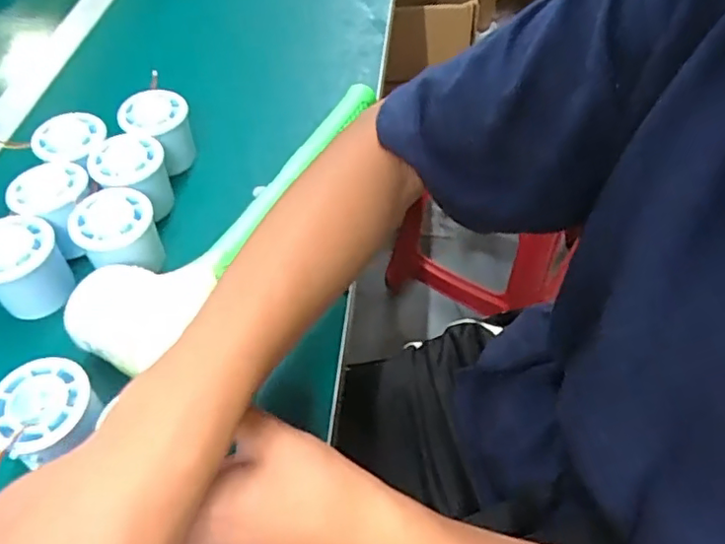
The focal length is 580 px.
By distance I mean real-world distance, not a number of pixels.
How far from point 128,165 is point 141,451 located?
0.264m

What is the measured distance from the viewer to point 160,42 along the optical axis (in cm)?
66.5

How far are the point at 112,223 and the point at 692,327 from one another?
362 mm

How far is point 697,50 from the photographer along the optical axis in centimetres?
22.7

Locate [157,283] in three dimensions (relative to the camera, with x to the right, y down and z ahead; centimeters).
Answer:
(-14.0, 0.7, 39.3)

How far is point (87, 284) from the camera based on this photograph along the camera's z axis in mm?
379

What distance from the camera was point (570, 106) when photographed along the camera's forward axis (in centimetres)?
27.8

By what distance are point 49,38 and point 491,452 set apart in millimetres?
793

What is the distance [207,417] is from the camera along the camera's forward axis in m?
0.258

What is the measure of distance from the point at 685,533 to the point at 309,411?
0.219 metres

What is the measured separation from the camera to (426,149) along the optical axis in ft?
1.057

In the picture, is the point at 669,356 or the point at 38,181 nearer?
the point at 669,356

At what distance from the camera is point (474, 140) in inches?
12.13

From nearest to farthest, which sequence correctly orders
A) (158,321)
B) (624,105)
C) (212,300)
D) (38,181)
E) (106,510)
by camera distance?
(106,510) < (624,105) < (212,300) < (158,321) < (38,181)

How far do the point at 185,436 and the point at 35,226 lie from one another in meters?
0.246

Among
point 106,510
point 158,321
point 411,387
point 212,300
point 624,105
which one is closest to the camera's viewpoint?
point 106,510

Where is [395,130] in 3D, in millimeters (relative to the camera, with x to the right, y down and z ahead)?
(19, -84, 339)

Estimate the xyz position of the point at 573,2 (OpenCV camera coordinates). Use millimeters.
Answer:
(99, -127, 267)

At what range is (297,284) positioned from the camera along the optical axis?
0.301 m

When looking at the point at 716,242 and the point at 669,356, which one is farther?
the point at 669,356

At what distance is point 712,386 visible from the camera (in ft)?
0.956

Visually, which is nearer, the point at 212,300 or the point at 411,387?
the point at 212,300
